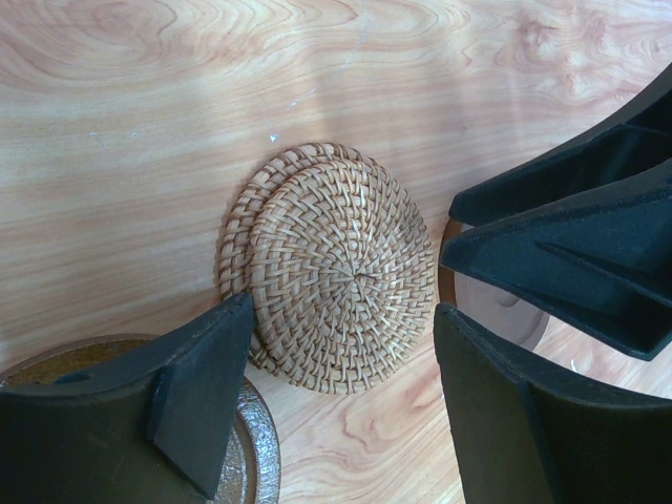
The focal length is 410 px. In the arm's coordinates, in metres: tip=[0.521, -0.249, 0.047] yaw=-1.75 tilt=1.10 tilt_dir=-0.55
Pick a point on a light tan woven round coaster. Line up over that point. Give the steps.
Light tan woven round coaster: at (341, 268)
Where the gripper would land: (315, 305)
Offset right in the image: about 0.012 m
Offset up in the image: about 0.016 m
Image right, in the arm's axes = (cos(yaw), sin(yaw)) = (cos(-1.75), sin(-1.75)) = (-0.178, -0.984)
Image up, in the arm's axes = (-sin(yaw), cos(yaw)) = (0.984, -0.178)
Move = offset right * image right + offset up * image up = 0.012 * (-0.178, -0.984) + 0.016 * (0.984, -0.178) = (0.014, -0.015) m
Target = tip + move = (0.521, -0.249) + (0.014, -0.015) = (0.535, -0.264) m
Distance to move = sqrt(0.014^2 + (-0.015)^2) = 0.021 m
Already lined up (within 0.02 m)? 0.021 >= 0.02, so no
